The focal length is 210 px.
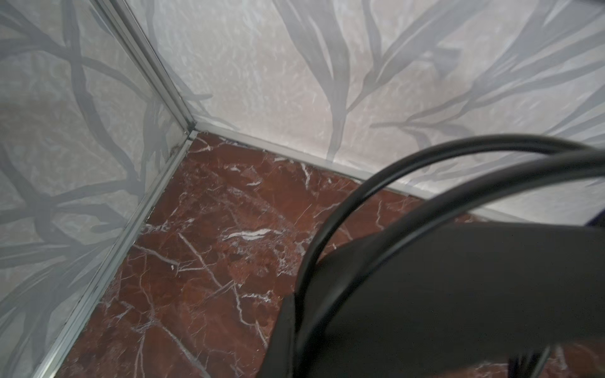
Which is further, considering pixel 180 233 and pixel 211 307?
pixel 180 233

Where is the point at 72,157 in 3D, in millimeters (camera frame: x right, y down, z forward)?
(-387, -49, 357)

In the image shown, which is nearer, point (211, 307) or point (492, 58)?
point (492, 58)

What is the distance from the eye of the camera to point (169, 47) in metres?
0.392

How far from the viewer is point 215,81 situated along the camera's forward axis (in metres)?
0.431

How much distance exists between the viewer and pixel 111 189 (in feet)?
1.440

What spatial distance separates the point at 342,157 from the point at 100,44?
1.604 ft

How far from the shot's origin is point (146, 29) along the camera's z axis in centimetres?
37.3

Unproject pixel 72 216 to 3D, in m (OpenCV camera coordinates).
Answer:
(-0.414, 0.048, 0.382)

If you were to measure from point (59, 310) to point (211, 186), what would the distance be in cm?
34.7

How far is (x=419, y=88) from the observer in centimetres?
32.0

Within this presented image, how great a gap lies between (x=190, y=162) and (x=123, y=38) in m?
0.236

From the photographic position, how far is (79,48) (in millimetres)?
326

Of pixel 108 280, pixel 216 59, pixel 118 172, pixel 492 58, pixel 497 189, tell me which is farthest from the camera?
pixel 118 172

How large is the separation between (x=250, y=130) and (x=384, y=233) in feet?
1.710

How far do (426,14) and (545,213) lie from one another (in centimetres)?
50.9

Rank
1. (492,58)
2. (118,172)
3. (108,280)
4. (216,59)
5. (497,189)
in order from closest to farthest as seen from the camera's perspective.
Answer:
1. (497,189)
2. (492,58)
3. (216,59)
4. (108,280)
5. (118,172)

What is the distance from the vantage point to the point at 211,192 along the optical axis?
1.575 ft

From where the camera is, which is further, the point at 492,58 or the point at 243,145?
the point at 243,145

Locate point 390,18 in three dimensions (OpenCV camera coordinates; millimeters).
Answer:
(109, -193, 258)

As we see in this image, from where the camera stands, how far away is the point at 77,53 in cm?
32.6

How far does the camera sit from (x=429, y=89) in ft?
1.041

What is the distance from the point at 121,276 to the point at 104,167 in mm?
200
